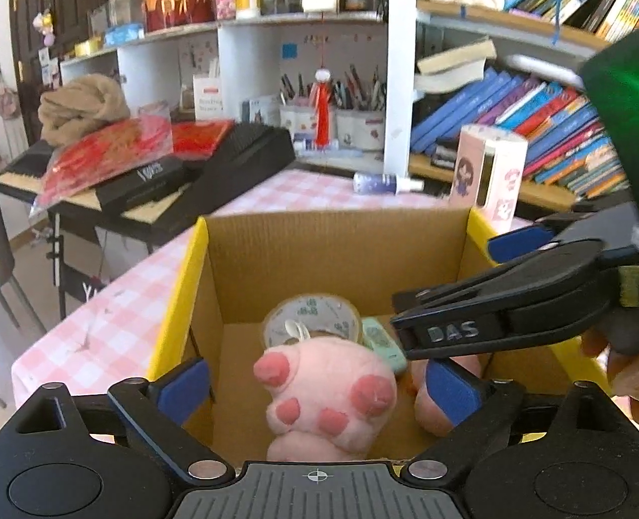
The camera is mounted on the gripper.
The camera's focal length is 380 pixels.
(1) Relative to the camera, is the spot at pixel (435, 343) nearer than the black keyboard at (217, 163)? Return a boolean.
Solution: True
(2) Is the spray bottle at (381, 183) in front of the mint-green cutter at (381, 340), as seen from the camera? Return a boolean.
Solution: False
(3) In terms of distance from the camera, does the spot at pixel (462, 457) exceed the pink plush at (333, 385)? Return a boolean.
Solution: False
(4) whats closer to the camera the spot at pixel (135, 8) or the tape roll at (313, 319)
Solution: The tape roll at (313, 319)
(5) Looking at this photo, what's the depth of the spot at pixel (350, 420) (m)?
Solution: 0.186 m
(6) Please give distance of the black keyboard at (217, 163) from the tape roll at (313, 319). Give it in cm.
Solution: 40.0 cm
